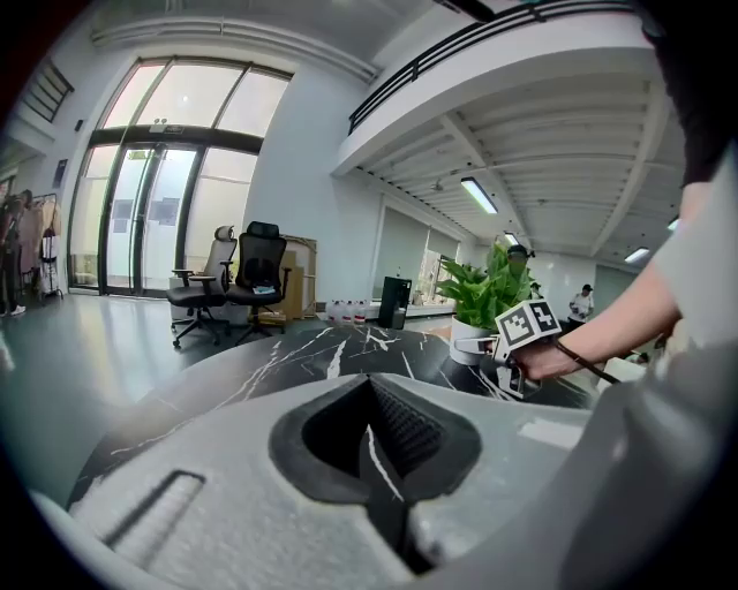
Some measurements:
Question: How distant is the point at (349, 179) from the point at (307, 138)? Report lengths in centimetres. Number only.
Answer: 102

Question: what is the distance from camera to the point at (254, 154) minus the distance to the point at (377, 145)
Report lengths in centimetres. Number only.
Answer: 32

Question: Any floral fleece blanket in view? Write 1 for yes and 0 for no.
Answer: 0

